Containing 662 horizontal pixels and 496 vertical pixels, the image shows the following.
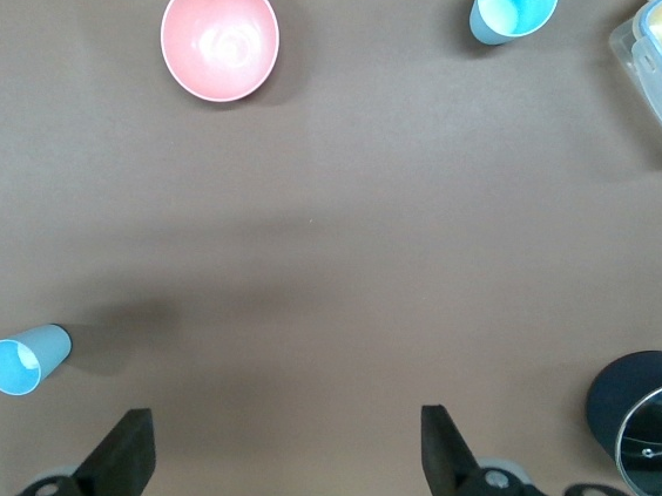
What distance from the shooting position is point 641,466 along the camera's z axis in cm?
55.8

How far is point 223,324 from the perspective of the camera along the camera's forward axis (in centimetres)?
62.2

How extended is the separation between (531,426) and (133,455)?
61.8 cm

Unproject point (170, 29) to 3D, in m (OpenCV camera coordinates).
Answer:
(-0.181, -0.247, 0.505)

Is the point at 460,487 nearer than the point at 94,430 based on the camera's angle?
Yes

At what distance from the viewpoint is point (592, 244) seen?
566 millimetres

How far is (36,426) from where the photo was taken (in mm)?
679

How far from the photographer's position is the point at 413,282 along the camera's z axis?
59.1cm

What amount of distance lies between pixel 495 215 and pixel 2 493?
33.87 inches

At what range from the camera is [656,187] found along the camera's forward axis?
54.7cm

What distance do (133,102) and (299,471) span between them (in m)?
0.562

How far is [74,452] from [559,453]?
0.711 m

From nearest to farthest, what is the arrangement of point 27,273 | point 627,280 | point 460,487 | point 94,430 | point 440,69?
point 460,487 → point 440,69 → point 627,280 → point 27,273 → point 94,430

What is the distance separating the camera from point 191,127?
0.571 meters

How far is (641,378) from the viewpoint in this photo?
21.57 inches

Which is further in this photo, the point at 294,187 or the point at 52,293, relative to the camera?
the point at 52,293

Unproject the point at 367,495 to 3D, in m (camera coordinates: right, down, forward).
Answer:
(0.054, 0.362, 0.662)

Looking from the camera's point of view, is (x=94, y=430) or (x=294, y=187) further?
(x=94, y=430)

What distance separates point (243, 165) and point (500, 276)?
1.168 feet

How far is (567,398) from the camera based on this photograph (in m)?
0.610

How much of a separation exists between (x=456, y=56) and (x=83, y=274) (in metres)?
0.564

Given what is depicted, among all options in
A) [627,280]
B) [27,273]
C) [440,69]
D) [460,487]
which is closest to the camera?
[460,487]

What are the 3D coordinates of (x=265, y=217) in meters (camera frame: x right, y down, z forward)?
(-0.085, -0.040, 0.588)
